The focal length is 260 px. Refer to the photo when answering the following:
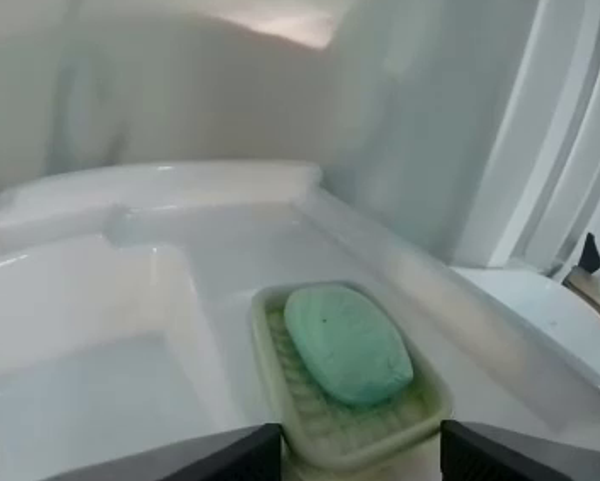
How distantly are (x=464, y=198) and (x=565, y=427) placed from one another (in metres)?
0.94

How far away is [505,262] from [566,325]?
45.4 cm

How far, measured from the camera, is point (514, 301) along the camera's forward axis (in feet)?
2.79

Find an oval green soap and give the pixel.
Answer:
[345, 345]

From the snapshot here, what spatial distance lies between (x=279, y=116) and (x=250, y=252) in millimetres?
337

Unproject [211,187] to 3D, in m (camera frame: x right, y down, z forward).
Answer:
(-0.117, -0.071, 0.353)

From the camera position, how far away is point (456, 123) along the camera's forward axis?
2.202ft

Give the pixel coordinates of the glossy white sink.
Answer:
(73, 310)

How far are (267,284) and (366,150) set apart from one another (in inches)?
19.46

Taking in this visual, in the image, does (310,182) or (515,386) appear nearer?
(515,386)

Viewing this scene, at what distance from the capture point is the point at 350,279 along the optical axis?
22.3 cm

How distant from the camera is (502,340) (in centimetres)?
13.9

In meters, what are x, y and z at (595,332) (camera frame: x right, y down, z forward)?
(1.263, 0.324, 0.605)

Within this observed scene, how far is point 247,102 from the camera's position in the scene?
0.45m

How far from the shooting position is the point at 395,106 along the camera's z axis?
57.1 centimetres

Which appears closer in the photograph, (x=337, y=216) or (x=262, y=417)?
(x=262, y=417)

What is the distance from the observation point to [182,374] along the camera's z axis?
0.700 ft

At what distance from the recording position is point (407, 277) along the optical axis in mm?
221

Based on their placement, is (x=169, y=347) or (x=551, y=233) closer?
(x=169, y=347)
